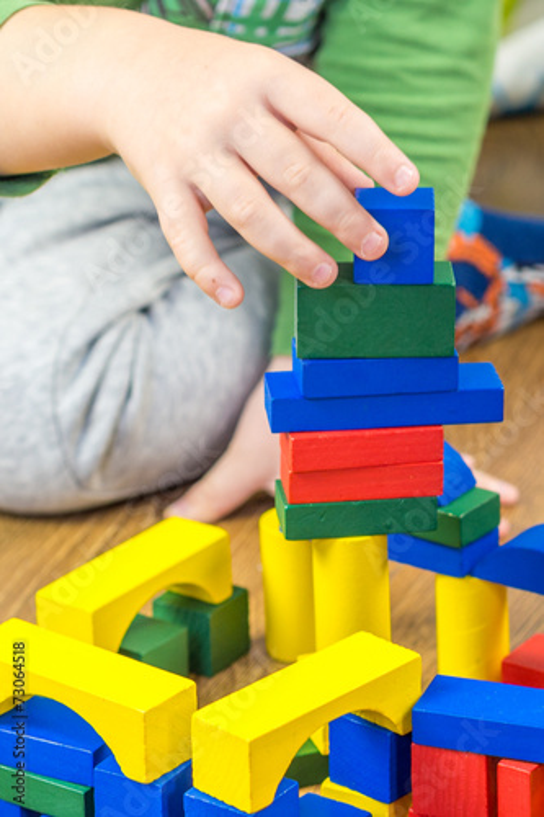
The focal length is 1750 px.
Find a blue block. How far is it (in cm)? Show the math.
Pixel: (386, 407)
Edges: (267, 410), (502, 399)
Apparent size = √((502 − 267)² + (410 − 399)²) = 235 px
Actual size ≈ 8.7 cm
Distance = focal length × actual size ÷ apparent size = 1750 × 8.7 ÷ 235 = 64.8 cm
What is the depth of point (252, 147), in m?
0.650
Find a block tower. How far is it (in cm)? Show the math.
Pixel: (373, 440)
Edges: (337, 639), (415, 191)
Apparent size = √((415 − 337)² + (639 − 191)²) = 455 px
Actual size ≈ 16.9 cm
Distance = focal length × actual size ÷ apparent size = 1750 × 16.9 ÷ 455 = 65.0 cm
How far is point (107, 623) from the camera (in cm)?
71.0
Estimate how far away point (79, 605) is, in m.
0.705
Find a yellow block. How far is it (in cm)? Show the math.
Pixel: (294, 714)
Edges: (193, 773), (410, 651)
Apparent size = √((410 − 193)² + (773 − 651)²) = 249 px
Actual size ≈ 8.8 cm
Distance = focal length × actual size ÷ apparent size = 1750 × 8.8 ÷ 249 = 61.8 cm
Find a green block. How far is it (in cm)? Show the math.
Pixel: (353, 517)
Edges: (280, 518), (435, 515)
Apparent size = √((435 − 280)² + (518 − 515)²) = 155 px
Actual size ≈ 5.9 cm
Distance = focal length × actual size ÷ apparent size = 1750 × 5.9 ÷ 155 = 66.6 cm
